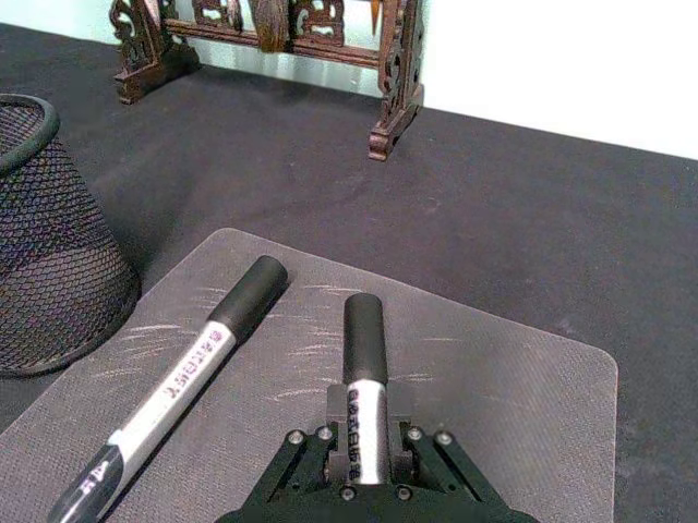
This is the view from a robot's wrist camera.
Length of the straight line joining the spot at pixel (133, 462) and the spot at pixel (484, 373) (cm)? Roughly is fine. It's about 15 cm.
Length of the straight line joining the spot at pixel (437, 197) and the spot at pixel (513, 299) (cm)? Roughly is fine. It's about 9 cm.
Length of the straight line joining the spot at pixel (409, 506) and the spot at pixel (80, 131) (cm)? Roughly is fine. It's about 39 cm.
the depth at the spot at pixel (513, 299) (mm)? 225 mm.
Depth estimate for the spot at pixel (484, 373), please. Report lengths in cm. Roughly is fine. Estimated at 19 cm.
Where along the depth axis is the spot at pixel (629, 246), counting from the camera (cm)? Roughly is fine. Around 25 cm.
